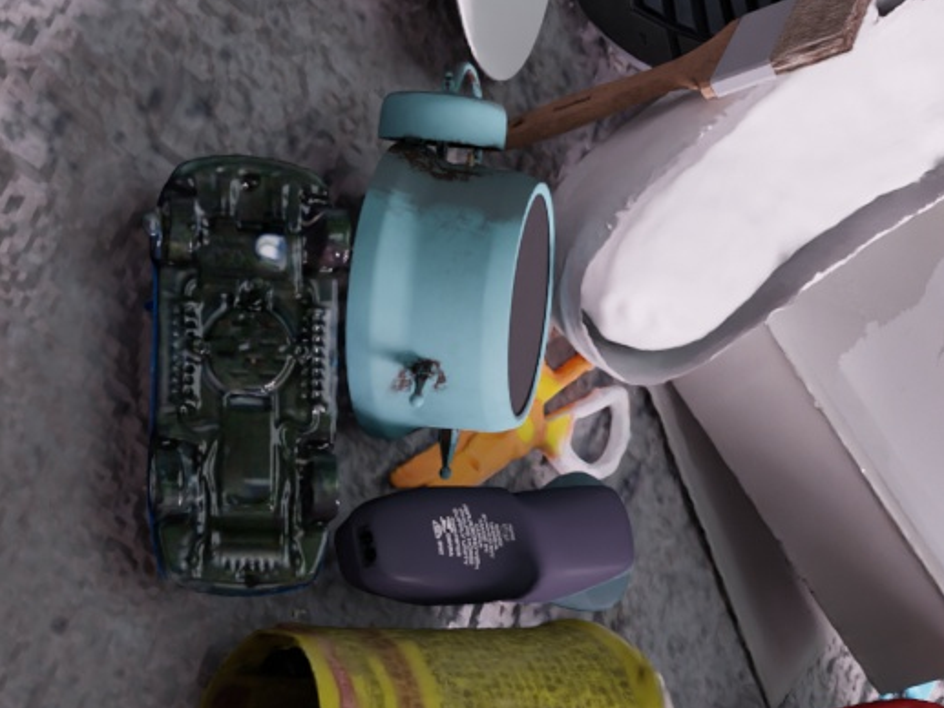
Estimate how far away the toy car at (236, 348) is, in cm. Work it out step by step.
Edges: (247, 155), (247, 596)
Physical size ≈ 12.0 cm
Apparent size = 596 − 155 = 441 px
Focal length ≈ 1680 px
Depth = focal length × physical size ÷ apparent size = 1680 × 12.0 ÷ 441 = 45.7 cm
